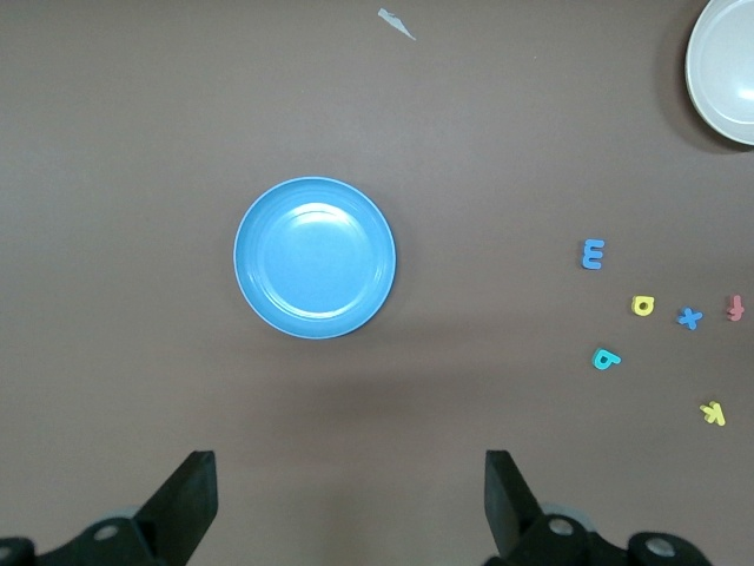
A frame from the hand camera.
* **the blue plate at (315, 247) left-right relation to gripper:** left
* **fingertips to the blue plate at (315, 247) along approach axis:** 416mm
* **up/down move to align with the blue plate at (315, 247) (tool frame):** 78mm up
